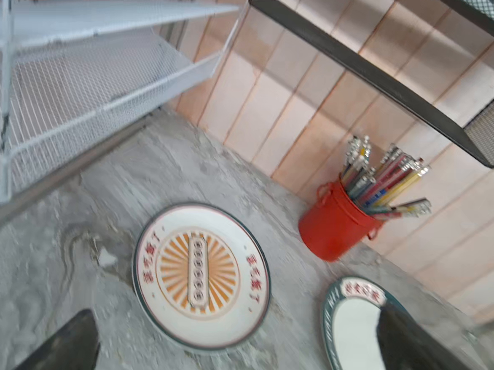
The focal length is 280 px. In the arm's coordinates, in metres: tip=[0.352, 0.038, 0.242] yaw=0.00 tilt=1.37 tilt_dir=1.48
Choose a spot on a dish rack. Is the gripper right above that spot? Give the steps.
Dish rack: at (4, 48)
Going straight down, the gripper lands: below the picture
Error right in the picture ~ -0.118 m
Error up in the picture ~ 0.092 m
Picture right, in the arm's axes = (cos(yaw), sin(yaw)) = (cos(0.00), sin(0.00)) = (1.000, 0.000)
Picture up, in the arm's axes = (-sin(yaw), cos(yaw)) = (0.000, 1.000)
Move = error right * picture right + error up * picture up = -0.118 * (1.000, 0.000) + 0.092 * (0.000, 1.000) = (-0.118, 0.092) m
Target = tip + move = (0.352, 0.038) + (-0.118, 0.092) = (0.234, 0.130) m
Distance to move = sqrt((-0.118)**2 + 0.092**2) = 0.150 m
Lined up (within 0.02 m)? 0.150 >= 0.02, so no
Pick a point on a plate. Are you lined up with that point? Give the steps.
Plate: at (201, 274)
Going straight down, the gripper lands: below the picture
Error right in the picture ~ 0.060 m
Error up in the picture ~ 0.152 m
Picture right, in the arm's axes = (cos(yaw), sin(yaw)) = (cos(0.00), sin(0.00)) = (1.000, 0.000)
Picture up, in the arm's axes = (-sin(yaw), cos(yaw)) = (0.000, 1.000)
Move = error right * picture right + error up * picture up = 0.060 * (1.000, 0.000) + 0.152 * (0.000, 1.000) = (0.060, 0.152) m
Target = tip + move = (0.352, 0.038) + (0.060, 0.152) = (0.412, 0.190) m
Distance to move = sqrt(0.060**2 + 0.152**2) = 0.163 m
Lined up (within 0.02 m)? 0.163 >= 0.02, so no
